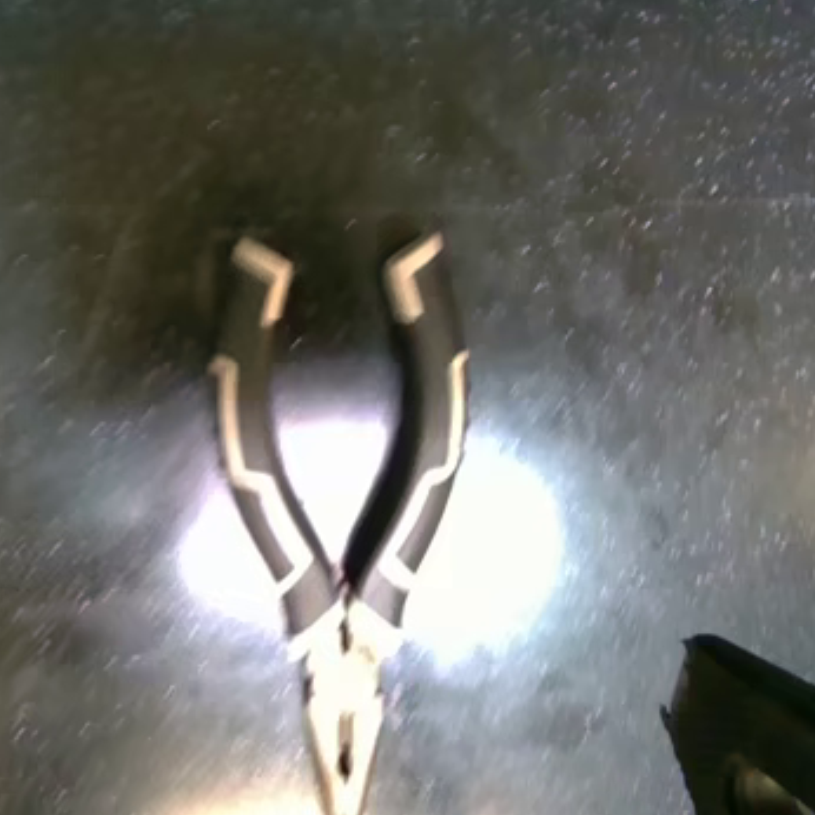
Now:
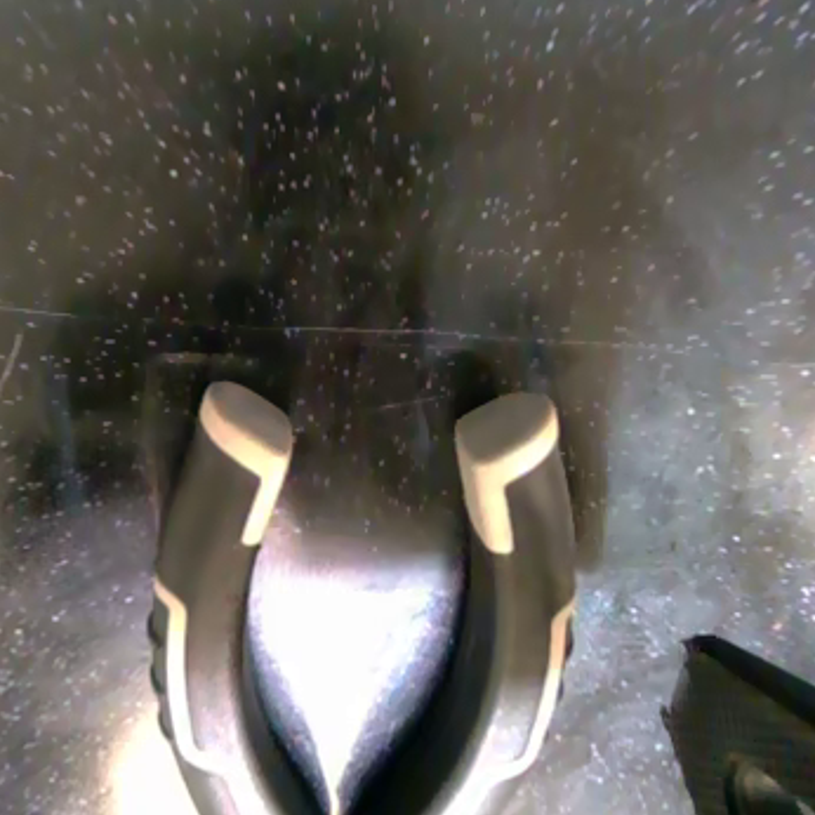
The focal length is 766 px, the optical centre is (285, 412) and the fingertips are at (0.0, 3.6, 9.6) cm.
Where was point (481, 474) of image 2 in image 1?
[396, 271]
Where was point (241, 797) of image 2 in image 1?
[273, 508]
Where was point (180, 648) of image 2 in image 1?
[232, 393]
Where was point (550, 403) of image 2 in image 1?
[436, 232]
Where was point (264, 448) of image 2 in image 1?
[271, 263]
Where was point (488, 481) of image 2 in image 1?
[401, 273]
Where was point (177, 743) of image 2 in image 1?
[232, 470]
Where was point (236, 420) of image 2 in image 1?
[256, 253]
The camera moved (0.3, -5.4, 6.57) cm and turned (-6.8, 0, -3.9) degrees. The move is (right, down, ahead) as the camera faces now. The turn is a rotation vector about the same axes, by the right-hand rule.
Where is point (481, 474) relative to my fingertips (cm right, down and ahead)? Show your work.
In image 1: (396, 271)
Lens distortion: small
Corrected for the turn = (396, 271) rotated by (6.8, 0, 3.9) degrees = (412, 183)
Parallax in y = 183 − 474 = -291 px
Pixels from centre = 183 − 412 = -229 px
Depth = (focal length × move down − pixels from centre × move ahead) ÷ parallax = (766 × (-5.4) − (-229) × 6.57) ÷ (-291) = (-4136.4 − (-1504.53)) ÷ (-291) = -2631.87 ÷ (-291) = 9.0 cm
Right of the camera = (x − centre x) × depth ÷ focal length = (481 − 285) × 9.0 ÷ 766 = 2.3 cm
Down from the camera = (y − centre y) × depth ÷ focal length = (474 − 412) × 9.0 ÷ 766 = 0.7 cm
From the fingertips = (right, down, depth) − fingertips = (2.3, 0.7, 9.0) − (0.0, 3.6, 9.6) = (2.3, -2.9, -0.6) cm
Between the fingers? no
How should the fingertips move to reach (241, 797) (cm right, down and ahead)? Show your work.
In image 1: (273, 508)
Lens distortion: small
Corrected for the turn = (273, 508) rotated by (6.8, 0, 3.9) degrees = (270, 416)
Parallax in y = 416 − 797 = -381 px
Pixels from centre = 416 − 412 = 4 px
Depth = (focal length × move down − pixels from centre × move ahead) ÷ parallax = (766 × (-5.4) − 4 × 6.57) ÷ (-381) = (-4136.4 − 26.28) ÷ (-381) = -4162.68 ÷ (-381) = 10.9 cm
Right of the camera = (x − centre x) × depth ÷ focal length = (241 − 285) × 10.9 ÷ 766 = -0.6 cm
Down from the camera = (y − centre y) × depth ÷ focal length = (797 − 412) × 10.9 ÷ 766 = 5.5 cm
From the fingertips = (right, down, depth) − fingertips = (-0.6, 5.5, 10.9) − (0.0, 3.6, 9.6) = (-0.6, 1.9, 1.3) cm
Between the fingers? no
